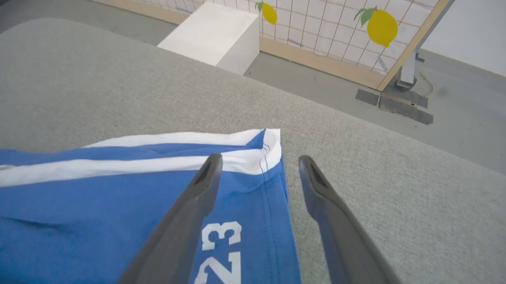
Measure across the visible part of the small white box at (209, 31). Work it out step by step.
Actual size ≈ 27.6 cm
Edge pixels: (182, 22), (259, 48)
Apparent size = √((259 − 182)² + (48 − 22)²) = 81 px
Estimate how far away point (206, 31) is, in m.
0.625
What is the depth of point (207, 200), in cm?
8.4
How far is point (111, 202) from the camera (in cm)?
13.9
